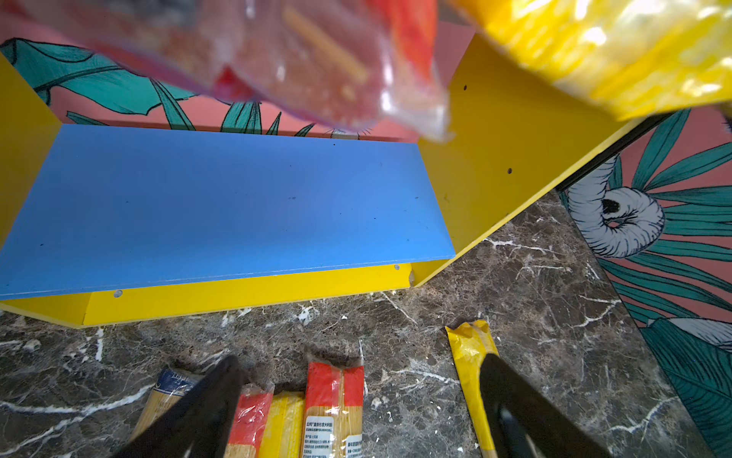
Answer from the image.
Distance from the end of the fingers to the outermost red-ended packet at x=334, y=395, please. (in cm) Looks like 29.2 centimeters.
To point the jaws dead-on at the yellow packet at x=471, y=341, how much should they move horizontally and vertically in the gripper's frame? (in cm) Move the gripper 18.6 centimeters right and 26.9 centimeters down.
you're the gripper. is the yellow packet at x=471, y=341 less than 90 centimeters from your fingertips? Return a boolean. True
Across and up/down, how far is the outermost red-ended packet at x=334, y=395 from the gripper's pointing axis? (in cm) You'd move 3.3 centimeters left and 25.3 centimeters down.
